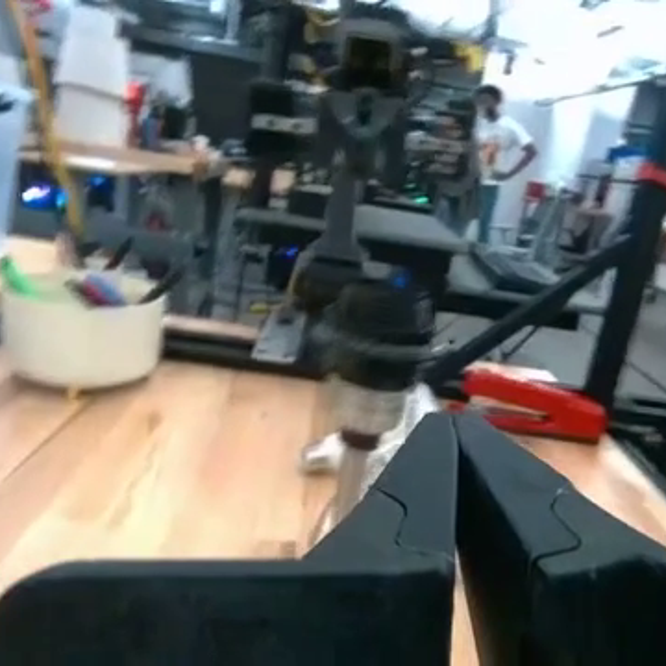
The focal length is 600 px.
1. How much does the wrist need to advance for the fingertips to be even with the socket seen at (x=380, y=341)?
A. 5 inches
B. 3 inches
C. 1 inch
A
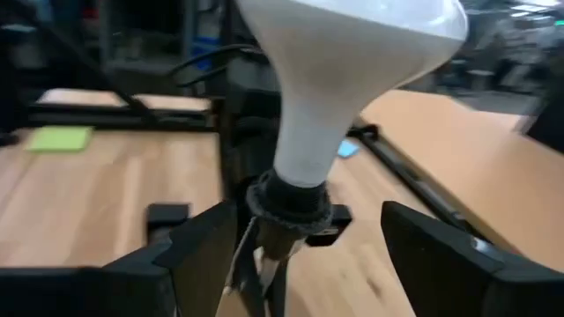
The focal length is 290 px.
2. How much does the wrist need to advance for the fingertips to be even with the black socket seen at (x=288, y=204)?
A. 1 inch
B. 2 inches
B
